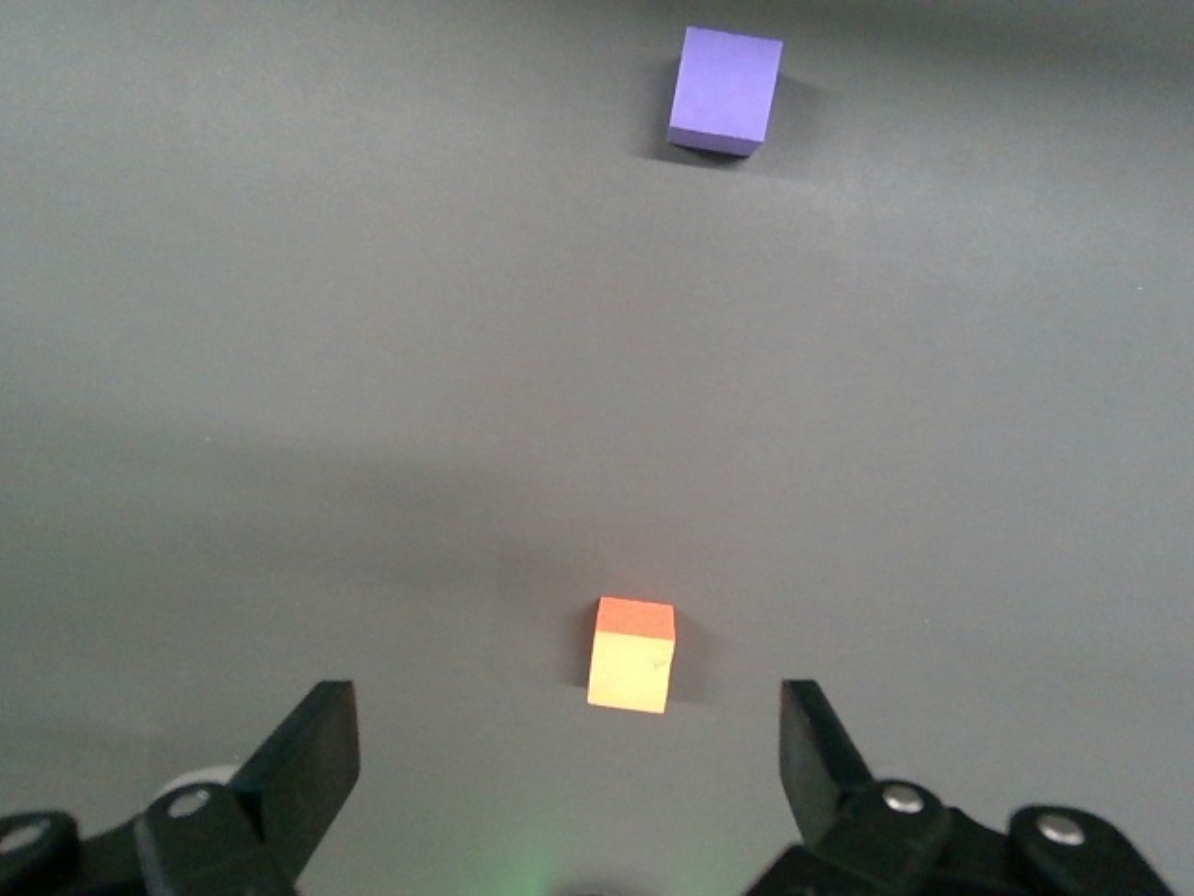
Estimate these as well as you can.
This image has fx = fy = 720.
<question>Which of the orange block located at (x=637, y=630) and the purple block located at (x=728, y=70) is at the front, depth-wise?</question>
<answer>the purple block</answer>
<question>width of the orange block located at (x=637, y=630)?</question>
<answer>about 2.2 inches</answer>
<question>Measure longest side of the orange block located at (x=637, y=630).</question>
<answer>about 3.2 inches</answer>
